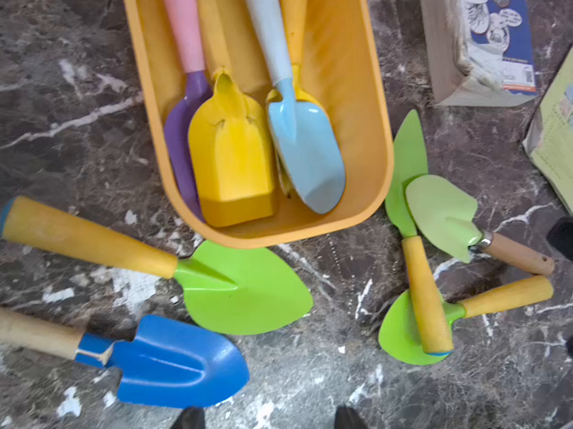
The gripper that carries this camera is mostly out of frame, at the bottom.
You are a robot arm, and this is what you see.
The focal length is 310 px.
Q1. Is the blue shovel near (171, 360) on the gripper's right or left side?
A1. Left, judging by the image.

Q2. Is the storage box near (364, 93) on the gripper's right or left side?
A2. Right, judging by the image.

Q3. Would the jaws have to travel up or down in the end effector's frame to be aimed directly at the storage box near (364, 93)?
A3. Shift up.

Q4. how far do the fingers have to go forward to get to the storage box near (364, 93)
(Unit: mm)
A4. 193 mm along the approach axis.

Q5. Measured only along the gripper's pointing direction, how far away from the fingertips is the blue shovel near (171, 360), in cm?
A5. About 10.6 cm along the axis.

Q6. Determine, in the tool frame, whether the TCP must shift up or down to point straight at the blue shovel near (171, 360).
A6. It's down.

